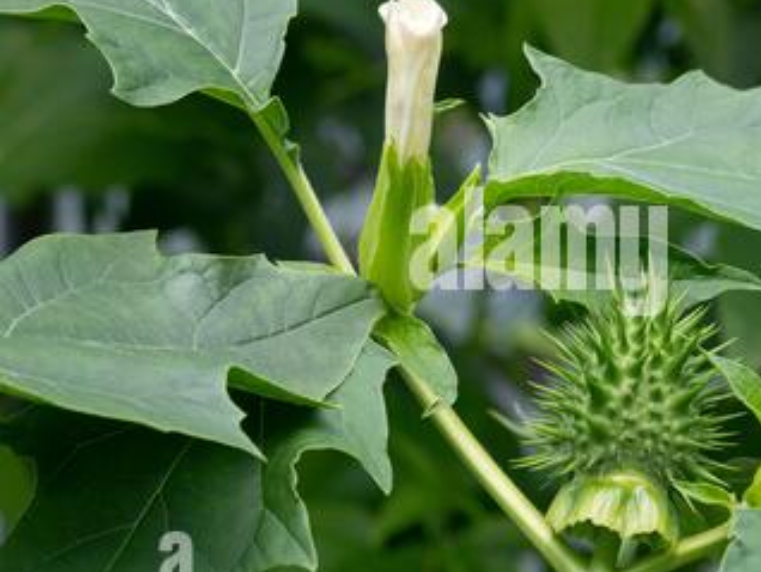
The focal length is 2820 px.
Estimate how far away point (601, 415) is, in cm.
57.1
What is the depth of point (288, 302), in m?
0.556
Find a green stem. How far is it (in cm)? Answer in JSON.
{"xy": [429, 396], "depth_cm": 56.2}
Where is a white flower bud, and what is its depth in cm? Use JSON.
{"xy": [410, 65], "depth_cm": 56.5}
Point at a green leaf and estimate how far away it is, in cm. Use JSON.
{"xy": [678, 154], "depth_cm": 61.2}
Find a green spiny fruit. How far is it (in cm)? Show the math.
Position in the image: (628, 417)
Edges: (604, 527), (649, 295)
Size in the image = √((649 − 604)² + (527 − 295)²) = 236 px
Real size ≈ 4.8 cm
Distance from the camera = focal length × real size / size in the image = 2820 × 4.8 / 236 = 57.4 cm
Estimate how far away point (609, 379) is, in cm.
57.6
